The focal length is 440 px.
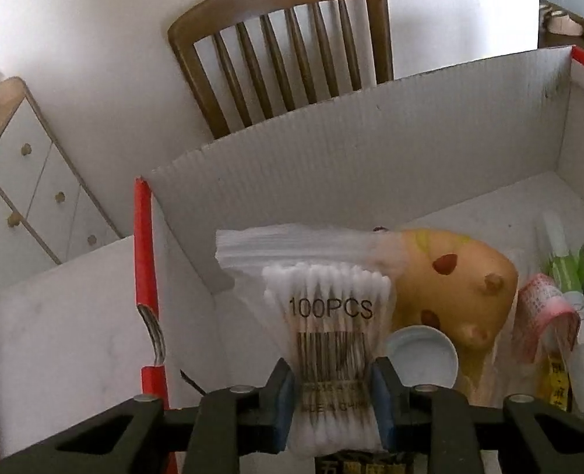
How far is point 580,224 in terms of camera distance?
25.4 cm

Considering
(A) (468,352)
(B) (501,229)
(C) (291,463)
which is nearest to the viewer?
(A) (468,352)

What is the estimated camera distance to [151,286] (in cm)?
17.0

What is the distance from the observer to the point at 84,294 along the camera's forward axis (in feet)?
1.080

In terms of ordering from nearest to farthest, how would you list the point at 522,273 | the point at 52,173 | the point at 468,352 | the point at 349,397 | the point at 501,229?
the point at 349,397
the point at 468,352
the point at 522,273
the point at 501,229
the point at 52,173

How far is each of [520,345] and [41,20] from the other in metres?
0.978

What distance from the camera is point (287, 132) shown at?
22.3cm

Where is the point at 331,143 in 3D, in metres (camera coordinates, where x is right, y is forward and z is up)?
(0.021, 0.233, 0.051)

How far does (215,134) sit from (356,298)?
87.4 cm

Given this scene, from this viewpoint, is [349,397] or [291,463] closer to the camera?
[349,397]

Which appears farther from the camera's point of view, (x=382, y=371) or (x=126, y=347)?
(x=126, y=347)

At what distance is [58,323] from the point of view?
31.5 centimetres

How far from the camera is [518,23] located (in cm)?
97.6

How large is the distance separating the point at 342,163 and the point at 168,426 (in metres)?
0.185

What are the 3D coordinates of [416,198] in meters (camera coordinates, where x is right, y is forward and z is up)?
(0.080, 0.276, 0.025)

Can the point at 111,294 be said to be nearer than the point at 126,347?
No

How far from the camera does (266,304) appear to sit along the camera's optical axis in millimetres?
162

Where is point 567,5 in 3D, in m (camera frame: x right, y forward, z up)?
(1.621, 1.982, 1.455)

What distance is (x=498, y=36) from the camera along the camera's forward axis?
39.34 inches

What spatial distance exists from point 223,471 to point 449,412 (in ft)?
0.164

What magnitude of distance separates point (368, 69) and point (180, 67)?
41.2 centimetres

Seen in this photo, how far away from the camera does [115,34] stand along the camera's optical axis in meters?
0.799

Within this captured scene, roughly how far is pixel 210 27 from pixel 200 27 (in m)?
0.021
